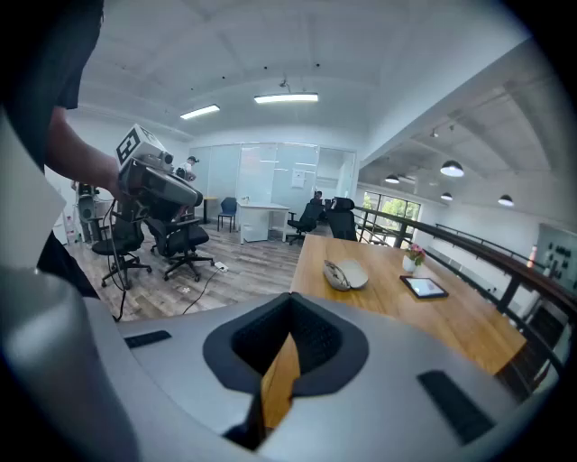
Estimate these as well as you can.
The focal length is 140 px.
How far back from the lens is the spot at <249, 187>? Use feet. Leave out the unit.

11.9

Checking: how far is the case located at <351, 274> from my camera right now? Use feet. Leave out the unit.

1.6

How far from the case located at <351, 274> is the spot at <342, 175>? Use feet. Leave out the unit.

11.0

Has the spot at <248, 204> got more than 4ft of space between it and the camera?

yes

